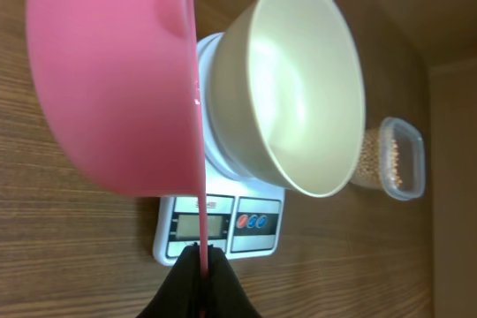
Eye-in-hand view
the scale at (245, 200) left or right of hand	right
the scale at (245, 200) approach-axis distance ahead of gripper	0.164 m
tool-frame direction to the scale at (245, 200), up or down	down
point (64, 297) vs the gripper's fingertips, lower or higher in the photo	lower
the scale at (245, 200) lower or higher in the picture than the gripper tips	higher
